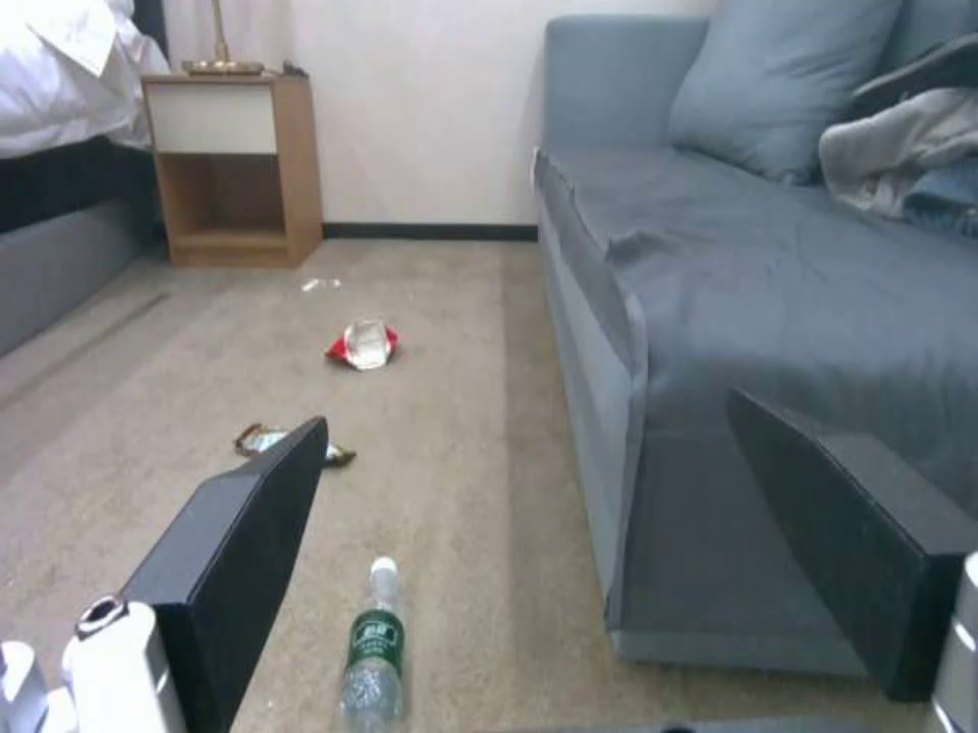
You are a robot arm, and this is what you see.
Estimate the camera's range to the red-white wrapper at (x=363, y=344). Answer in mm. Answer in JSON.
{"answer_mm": 1098}
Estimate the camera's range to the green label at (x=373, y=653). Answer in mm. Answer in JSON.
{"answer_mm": 480}
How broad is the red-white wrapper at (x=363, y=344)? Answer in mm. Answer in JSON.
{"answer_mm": 111}
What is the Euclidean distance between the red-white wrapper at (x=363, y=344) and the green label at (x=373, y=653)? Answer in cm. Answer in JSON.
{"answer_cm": 68.3}
